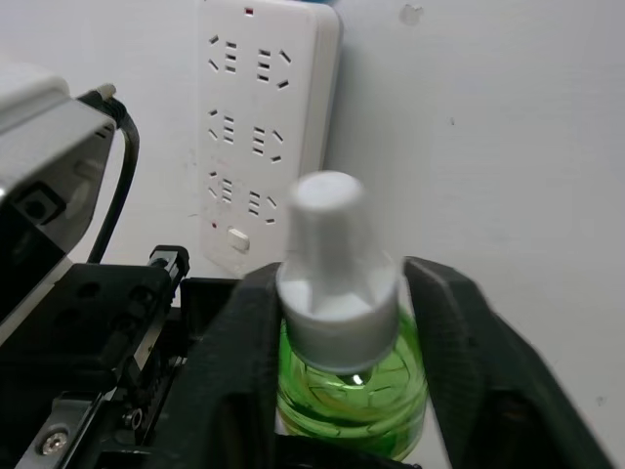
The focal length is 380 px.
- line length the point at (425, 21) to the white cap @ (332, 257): 0.16 meters
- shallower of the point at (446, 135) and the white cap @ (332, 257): The white cap @ (332, 257)
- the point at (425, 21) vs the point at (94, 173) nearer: The point at (94, 173)
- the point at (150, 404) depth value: 0.11 meters
